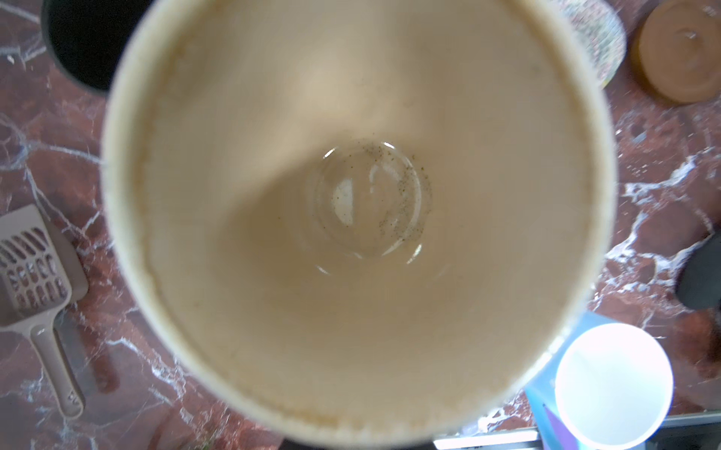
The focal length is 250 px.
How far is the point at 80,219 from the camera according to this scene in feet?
0.89

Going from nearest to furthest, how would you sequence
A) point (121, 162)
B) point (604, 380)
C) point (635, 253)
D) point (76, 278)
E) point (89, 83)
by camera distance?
1. point (121, 162)
2. point (89, 83)
3. point (604, 380)
4. point (76, 278)
5. point (635, 253)

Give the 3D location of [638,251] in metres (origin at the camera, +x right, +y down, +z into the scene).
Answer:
(0.317, 0.029, 0.287)

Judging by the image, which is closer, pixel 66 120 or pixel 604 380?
pixel 604 380

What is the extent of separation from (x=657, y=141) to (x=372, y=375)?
42.2 cm

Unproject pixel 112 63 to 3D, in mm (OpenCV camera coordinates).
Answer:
(-197, -120, 202)

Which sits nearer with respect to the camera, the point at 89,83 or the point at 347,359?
the point at 347,359

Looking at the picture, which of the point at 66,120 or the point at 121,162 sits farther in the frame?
the point at 66,120

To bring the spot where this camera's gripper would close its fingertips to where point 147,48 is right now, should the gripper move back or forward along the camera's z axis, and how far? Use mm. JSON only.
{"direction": "back", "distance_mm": 53}

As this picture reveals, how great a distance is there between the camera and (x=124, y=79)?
41 millimetres

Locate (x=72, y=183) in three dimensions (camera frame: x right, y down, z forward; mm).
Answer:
(-307, -41, 270)

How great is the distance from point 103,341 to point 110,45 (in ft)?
0.90

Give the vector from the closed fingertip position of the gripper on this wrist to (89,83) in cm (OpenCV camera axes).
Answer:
(-18.3, -14.0, 7.8)

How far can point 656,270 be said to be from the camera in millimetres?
287

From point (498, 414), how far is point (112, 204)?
14.70 inches

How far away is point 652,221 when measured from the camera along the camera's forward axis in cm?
28.7

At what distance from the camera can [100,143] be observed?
0.27 metres

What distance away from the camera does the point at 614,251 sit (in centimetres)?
28.6

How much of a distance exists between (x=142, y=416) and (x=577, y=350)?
454 millimetres

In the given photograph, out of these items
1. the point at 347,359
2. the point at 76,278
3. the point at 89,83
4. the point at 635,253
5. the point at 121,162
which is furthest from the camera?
the point at 635,253

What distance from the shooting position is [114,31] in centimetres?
20.0

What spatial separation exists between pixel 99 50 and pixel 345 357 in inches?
11.09

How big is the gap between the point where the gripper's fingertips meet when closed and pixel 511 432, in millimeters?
308

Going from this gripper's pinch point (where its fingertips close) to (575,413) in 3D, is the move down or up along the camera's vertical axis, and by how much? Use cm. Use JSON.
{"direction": "down", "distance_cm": 8.4}

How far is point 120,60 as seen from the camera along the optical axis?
209mm

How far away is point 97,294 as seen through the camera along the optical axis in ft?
0.89
